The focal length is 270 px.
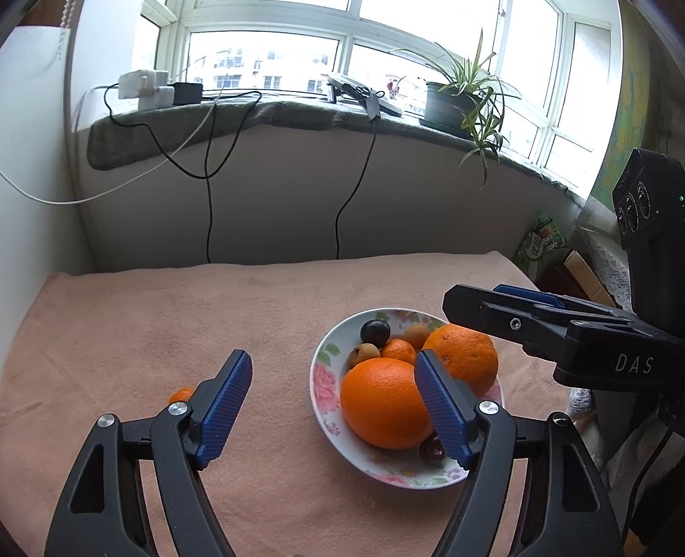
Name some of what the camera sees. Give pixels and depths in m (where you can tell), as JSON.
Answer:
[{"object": "green packet", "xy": [543, 242], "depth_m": 0.681}, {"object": "small mandarin", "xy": [182, 393], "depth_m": 0.170}, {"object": "grey-covered window sill", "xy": [294, 116]}, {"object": "potted plant", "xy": [466, 99], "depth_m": 0.415}]

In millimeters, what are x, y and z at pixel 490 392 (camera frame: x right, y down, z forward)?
(140, 106, 211)

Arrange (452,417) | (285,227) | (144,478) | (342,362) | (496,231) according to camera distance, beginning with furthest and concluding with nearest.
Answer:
(496,231) > (285,227) > (342,362) > (144,478) > (452,417)

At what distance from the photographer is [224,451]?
6.33 inches

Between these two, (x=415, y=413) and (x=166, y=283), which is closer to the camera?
(x=415, y=413)

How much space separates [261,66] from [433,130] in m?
0.898

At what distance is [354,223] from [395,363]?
366 millimetres

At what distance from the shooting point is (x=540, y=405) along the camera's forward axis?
0.226 metres

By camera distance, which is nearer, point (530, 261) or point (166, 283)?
point (166, 283)

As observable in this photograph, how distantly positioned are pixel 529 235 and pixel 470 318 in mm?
879

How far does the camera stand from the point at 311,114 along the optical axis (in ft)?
1.209

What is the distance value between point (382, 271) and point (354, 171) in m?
0.191

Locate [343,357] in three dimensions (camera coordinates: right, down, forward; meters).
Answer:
(0.001, 0.069, 0.233)

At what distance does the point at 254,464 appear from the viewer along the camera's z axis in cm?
15.9

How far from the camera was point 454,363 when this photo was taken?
7.71 inches

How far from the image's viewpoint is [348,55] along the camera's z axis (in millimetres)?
893

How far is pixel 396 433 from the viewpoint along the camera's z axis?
15.3cm

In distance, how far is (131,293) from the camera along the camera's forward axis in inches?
9.93
